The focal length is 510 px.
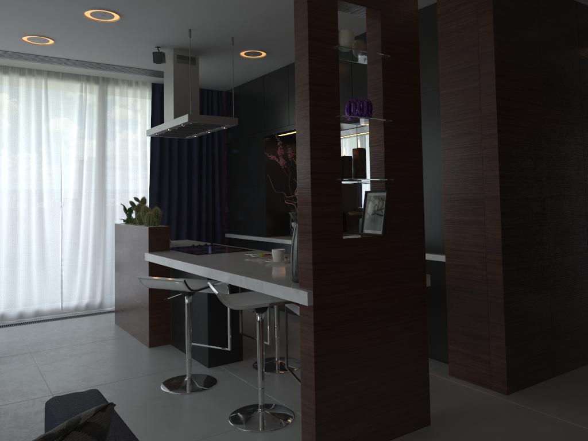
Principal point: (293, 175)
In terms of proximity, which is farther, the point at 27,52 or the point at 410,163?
the point at 27,52

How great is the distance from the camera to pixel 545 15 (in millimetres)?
3399

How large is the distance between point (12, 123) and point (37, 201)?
0.83m

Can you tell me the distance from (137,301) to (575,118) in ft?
12.1

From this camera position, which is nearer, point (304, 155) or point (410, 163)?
point (304, 155)

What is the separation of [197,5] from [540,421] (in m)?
3.30

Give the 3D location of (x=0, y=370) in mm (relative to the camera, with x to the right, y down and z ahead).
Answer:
(-2063, 1373, 3563)

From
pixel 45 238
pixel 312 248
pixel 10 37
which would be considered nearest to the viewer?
pixel 312 248

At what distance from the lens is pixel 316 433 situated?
7.20 ft

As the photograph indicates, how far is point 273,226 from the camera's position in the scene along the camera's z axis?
559cm

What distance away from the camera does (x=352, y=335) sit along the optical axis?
2.33m

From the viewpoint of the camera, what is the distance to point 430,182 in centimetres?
363

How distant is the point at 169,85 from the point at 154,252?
1.56 meters

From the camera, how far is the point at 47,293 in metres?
5.24

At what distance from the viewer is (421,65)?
3.71 meters

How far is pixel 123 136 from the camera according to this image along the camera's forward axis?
5.73 meters

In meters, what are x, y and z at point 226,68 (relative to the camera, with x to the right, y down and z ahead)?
(-0.71, -1.12, 5.33)

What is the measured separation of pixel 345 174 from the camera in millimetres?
2398

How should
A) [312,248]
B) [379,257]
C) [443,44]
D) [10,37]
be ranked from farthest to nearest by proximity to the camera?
[10,37]
[443,44]
[379,257]
[312,248]

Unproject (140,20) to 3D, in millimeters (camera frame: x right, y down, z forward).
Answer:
(-1174, -1183, 3876)

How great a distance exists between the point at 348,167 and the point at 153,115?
4.06 metres

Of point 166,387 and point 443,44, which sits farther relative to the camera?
point 443,44

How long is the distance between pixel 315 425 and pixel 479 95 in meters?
2.12
